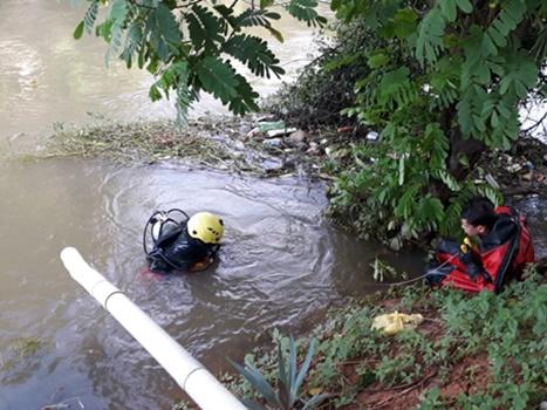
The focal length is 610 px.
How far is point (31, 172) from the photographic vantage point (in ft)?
19.4

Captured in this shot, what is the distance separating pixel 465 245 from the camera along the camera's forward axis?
3.71m

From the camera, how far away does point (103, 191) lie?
18.3 ft

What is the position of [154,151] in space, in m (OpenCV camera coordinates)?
(-1.22, -0.55, 6.30)

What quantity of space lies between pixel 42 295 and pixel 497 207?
311 cm

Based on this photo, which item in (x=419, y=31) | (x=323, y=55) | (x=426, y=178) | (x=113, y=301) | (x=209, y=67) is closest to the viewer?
(x=209, y=67)

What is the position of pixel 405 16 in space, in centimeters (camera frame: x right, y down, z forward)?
(63, -89, 289)

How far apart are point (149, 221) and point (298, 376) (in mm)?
2209

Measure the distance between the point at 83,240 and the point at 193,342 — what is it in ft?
5.03

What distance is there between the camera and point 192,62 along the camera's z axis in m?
1.79

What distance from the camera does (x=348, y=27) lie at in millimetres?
5627

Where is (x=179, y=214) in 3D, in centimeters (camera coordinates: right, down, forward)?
(-79, 8, 521)

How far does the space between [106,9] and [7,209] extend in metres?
3.82

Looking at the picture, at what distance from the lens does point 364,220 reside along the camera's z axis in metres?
4.61

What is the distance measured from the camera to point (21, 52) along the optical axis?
32.6ft

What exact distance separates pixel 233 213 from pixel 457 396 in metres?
3.02

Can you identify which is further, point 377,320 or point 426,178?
point 426,178

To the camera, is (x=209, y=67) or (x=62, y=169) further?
(x=62, y=169)

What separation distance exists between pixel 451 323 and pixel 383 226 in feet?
5.53

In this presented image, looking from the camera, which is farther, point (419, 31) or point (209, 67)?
point (419, 31)

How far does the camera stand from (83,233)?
16.3 ft

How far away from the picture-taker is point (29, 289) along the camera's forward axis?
432 cm

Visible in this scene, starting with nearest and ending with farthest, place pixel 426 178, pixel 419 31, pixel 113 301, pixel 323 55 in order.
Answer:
1. pixel 419 31
2. pixel 113 301
3. pixel 426 178
4. pixel 323 55
